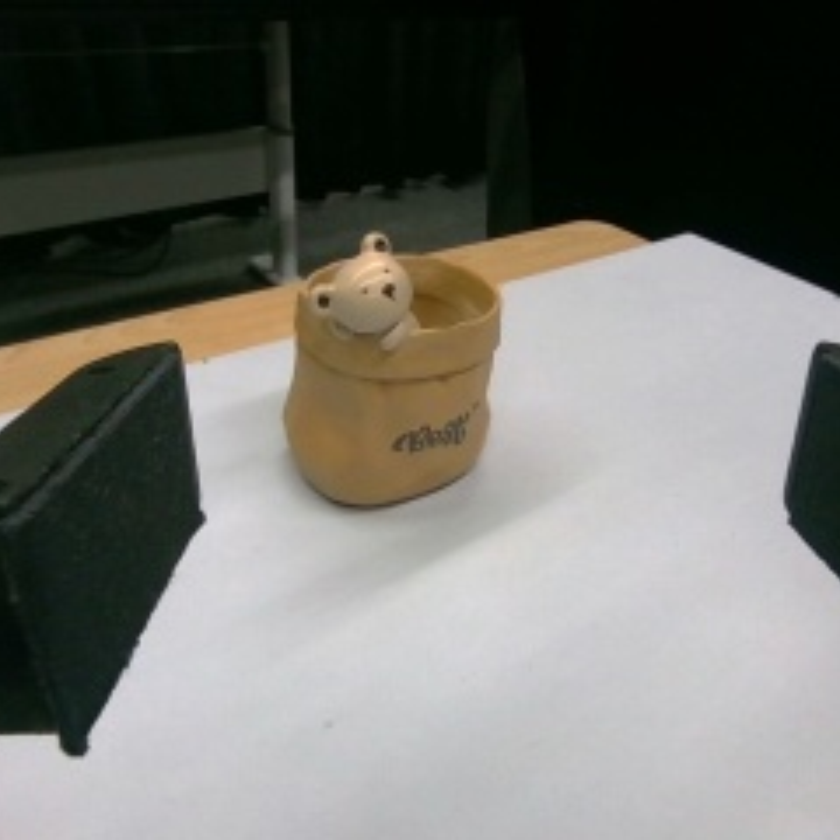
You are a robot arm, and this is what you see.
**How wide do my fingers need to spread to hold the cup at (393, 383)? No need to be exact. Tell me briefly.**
In reality, the cup at (393, 383) is 7 centimetres wide.

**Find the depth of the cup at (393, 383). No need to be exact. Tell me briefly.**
The cup at (393, 383) sits 27 centimetres from the camera.

